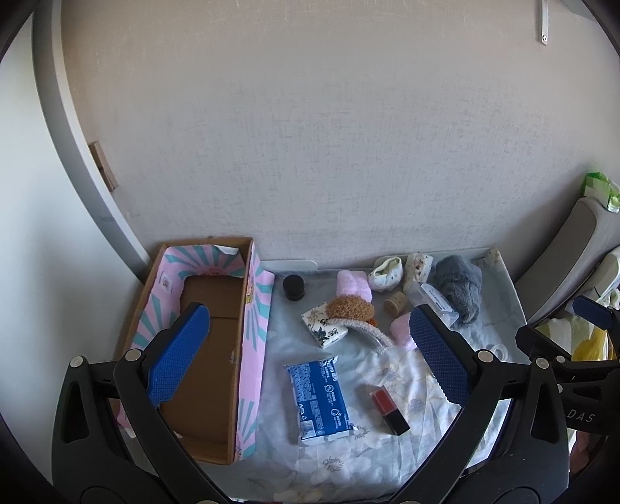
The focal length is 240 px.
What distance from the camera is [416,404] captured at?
11.23 inches

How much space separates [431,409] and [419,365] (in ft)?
0.27

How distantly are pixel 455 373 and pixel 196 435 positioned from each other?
0.38 m

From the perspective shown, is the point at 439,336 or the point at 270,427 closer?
the point at 439,336

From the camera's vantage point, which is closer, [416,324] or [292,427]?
[416,324]

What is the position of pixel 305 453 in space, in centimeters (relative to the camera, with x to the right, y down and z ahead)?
(-0.4, 27.6, 24.9)

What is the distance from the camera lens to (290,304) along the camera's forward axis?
0.42 metres

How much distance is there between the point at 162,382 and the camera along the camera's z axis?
0.210 ft

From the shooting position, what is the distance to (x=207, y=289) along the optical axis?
0.44 metres

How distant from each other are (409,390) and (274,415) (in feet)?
0.68

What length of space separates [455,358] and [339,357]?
0.31 meters

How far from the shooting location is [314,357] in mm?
354

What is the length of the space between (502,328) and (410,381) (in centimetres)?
24.2

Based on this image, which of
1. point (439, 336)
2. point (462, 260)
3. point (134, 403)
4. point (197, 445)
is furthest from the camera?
point (462, 260)

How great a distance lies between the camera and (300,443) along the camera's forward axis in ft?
0.85

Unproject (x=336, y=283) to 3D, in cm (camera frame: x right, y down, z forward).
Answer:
(5.2, 5.3, 44.5)

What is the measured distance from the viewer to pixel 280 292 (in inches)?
17.12

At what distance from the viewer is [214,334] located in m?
0.38

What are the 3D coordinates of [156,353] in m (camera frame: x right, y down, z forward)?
(-0.055, 0.035, 0.068)

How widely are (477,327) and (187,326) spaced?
0.48 metres

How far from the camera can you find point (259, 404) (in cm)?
30.1

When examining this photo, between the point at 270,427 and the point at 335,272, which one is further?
the point at 335,272

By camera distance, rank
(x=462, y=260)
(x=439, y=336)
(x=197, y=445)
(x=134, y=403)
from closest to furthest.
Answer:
(x=134, y=403), (x=439, y=336), (x=197, y=445), (x=462, y=260)
